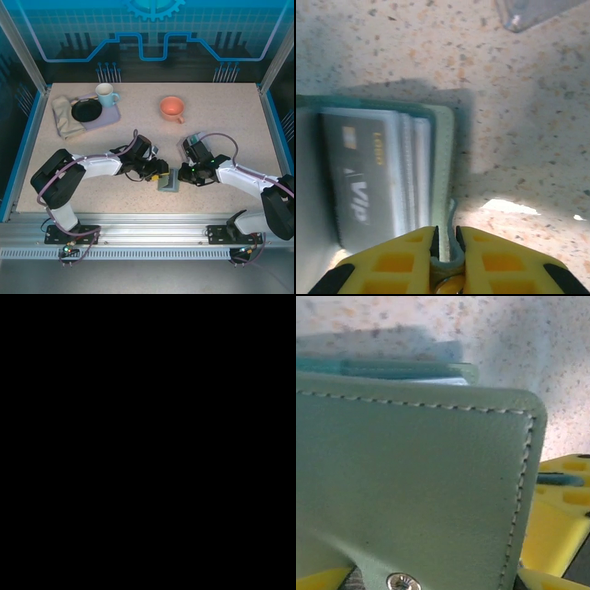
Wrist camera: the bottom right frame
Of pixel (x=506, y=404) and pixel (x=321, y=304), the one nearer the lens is pixel (x=506, y=404).
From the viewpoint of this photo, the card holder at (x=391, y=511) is 8.0 centimetres away.
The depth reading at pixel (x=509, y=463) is 7.1 centimetres.
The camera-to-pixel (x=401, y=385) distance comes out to 7.1 centimetres.
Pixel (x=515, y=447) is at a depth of 6.9 centimetres.
